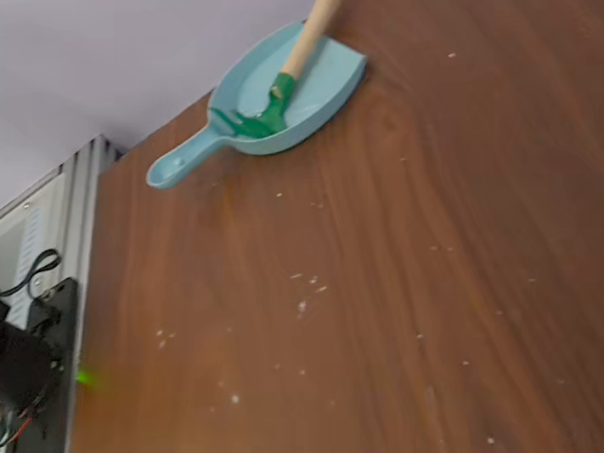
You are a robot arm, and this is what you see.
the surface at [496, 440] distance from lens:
30 centimetres
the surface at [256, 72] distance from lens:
57 centimetres
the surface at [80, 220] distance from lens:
61 centimetres
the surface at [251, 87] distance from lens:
56 centimetres
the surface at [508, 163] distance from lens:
38 centimetres
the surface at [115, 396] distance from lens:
45 centimetres
